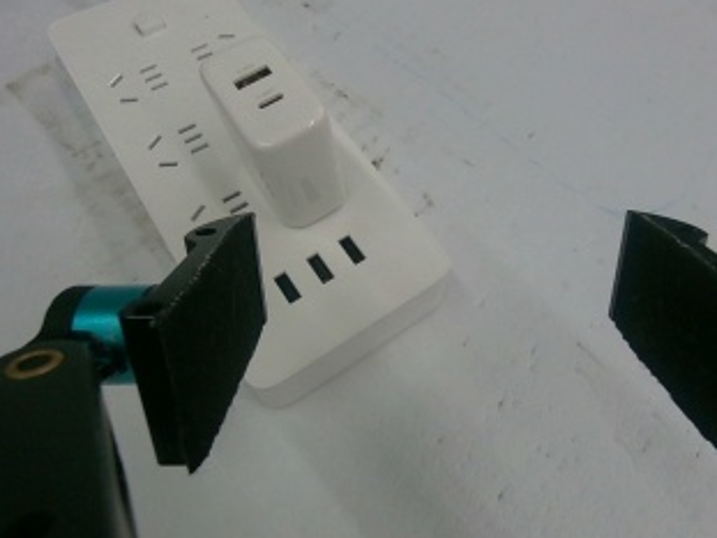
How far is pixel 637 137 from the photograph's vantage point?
0.822 ft

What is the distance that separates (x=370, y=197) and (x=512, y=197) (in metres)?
0.078

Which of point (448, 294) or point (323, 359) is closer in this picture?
point (323, 359)

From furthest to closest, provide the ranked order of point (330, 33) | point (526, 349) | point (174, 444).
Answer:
point (330, 33) → point (526, 349) → point (174, 444)

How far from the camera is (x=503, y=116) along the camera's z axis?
25.9 centimetres

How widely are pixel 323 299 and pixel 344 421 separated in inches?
1.95

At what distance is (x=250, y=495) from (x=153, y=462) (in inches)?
1.50

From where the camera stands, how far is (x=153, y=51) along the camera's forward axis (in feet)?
0.787

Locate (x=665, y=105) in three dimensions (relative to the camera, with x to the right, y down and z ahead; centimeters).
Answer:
(16.8, -9.0, 26.0)

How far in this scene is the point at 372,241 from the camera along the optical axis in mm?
192

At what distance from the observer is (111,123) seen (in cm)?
22.1

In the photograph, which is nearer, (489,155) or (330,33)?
(489,155)

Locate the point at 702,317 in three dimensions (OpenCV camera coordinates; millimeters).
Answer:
(58, 8, 80)

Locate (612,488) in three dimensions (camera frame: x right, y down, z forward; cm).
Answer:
(9.5, 8.2, 17.8)

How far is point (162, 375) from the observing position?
0.245 feet

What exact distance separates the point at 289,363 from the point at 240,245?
2.98 inches

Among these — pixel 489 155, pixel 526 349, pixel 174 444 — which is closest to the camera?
pixel 174 444

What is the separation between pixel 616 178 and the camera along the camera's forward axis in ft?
0.785

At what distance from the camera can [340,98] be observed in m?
0.266

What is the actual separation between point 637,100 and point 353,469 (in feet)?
0.785

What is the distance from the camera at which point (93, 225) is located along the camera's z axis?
0.765 feet

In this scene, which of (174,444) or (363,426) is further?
(363,426)

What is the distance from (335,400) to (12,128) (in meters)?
0.211
